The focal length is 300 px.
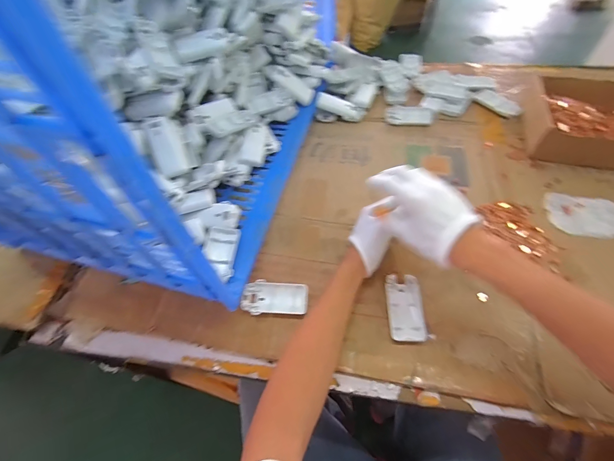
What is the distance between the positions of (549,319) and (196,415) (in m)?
1.005

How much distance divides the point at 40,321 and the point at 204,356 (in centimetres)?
26.0

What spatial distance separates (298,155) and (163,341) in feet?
1.318

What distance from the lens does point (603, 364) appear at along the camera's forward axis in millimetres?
285

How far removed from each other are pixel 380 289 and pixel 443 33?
79.43 inches

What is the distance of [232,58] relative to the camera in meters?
0.557

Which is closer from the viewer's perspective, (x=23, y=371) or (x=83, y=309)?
(x=83, y=309)

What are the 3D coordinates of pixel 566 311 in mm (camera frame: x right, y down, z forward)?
(262, 81, 299)

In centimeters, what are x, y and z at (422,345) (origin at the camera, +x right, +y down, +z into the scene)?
(16.0, 15.9, 40.9)

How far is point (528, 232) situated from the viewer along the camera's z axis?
0.474 metres

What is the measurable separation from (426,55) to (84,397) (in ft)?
8.801

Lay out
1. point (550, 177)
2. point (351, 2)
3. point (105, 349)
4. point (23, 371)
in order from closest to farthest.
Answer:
1. point (105, 349)
2. point (550, 177)
3. point (23, 371)
4. point (351, 2)

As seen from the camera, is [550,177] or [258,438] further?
[550,177]

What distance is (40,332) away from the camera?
0.455 m

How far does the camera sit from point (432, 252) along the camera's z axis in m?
0.335

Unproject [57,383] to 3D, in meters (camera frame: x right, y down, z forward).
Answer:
(-1.100, 0.675, 1.306)

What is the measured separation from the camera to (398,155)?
57.6cm

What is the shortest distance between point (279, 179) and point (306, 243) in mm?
138

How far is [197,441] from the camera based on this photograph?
0.922 metres

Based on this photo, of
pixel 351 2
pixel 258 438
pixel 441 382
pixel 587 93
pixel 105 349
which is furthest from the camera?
pixel 351 2

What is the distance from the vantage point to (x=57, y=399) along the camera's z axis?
1.308m

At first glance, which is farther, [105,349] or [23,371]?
[23,371]

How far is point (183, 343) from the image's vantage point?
0.434 metres
